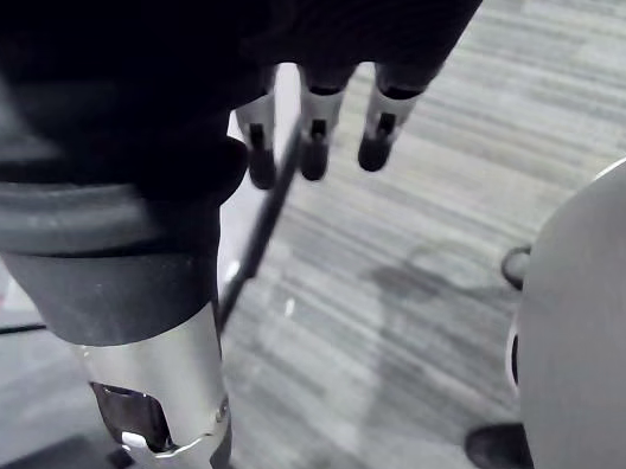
The distance from the camera to the spot at (254, 436) comes out to twenty-seven inches.
The range from the camera to the spot at (362, 379) is twenty-three inches.
The spot at (461, 230) has a depth from the camera of twenty-one inches.
Judging by eye, the spot at (318, 291) is twenty-five inches from the camera.
Of the spot at (625, 372) and the spot at (37, 432), the camera is closer to the spot at (625, 372).
